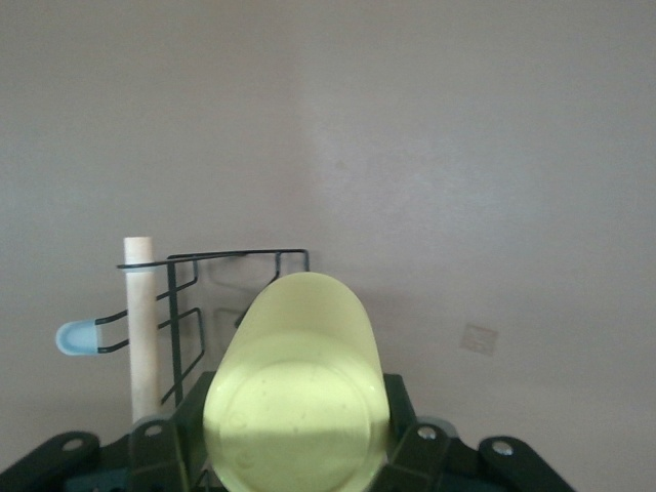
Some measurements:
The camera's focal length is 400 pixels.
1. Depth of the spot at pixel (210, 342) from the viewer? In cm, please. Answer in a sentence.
From the viewpoint of this photo, the spot at pixel (210, 342) is 37.8 cm away.
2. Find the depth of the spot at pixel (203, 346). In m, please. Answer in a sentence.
Along the camera's viewing axis, the spot at pixel (203, 346) is 0.376 m out.
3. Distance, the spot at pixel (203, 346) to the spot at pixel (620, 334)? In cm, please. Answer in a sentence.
A string stretched from the spot at pixel (203, 346) to the spot at pixel (620, 334) would measure 37.7 cm.
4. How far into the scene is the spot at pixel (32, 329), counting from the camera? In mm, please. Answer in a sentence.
Relative to the camera, the spot at pixel (32, 329) sits at a depth of 395 mm.
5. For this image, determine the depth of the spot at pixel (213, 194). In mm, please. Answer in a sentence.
From the lens, the spot at pixel (213, 194) is about 377 mm away.
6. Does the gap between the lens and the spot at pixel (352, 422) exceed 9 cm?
Yes
